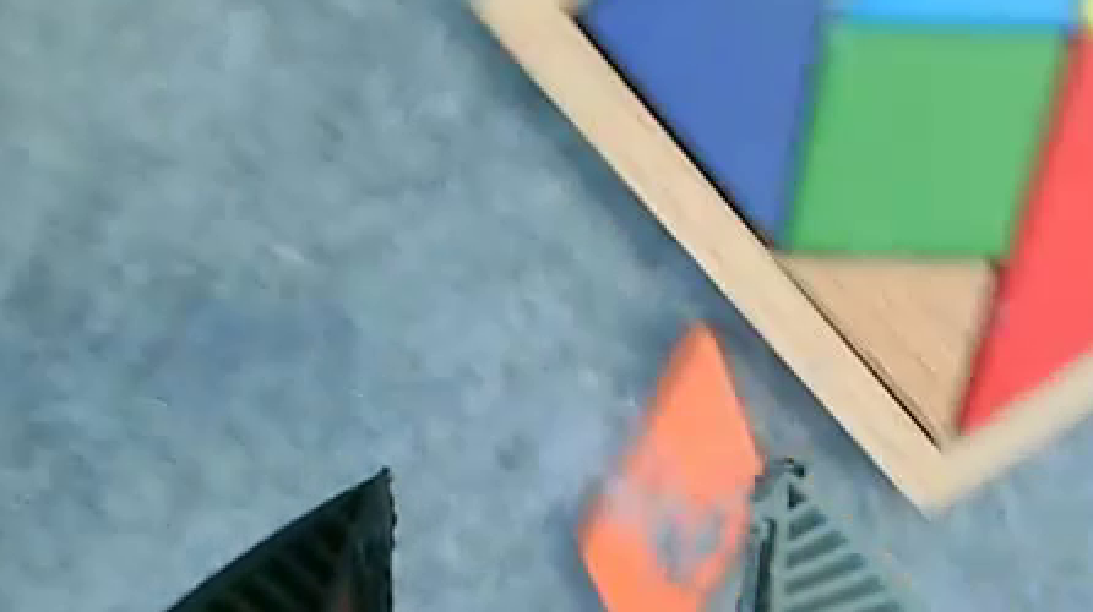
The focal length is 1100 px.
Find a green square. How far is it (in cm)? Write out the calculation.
Pixel: (932, 118)
Edge pixels: (808, 135), (1038, 148)
Apparent span = sqrt((1038 - 808)^2 + (148 - 135)^2) = 230 px
Physical span ≈ 3.4 cm
Distance from the camera = focal length * physical span / apparent span = 1100 * 3.4 / 230 = 16.3 cm
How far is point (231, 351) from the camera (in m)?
0.19
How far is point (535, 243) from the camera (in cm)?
18.1
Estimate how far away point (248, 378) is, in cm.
19.3
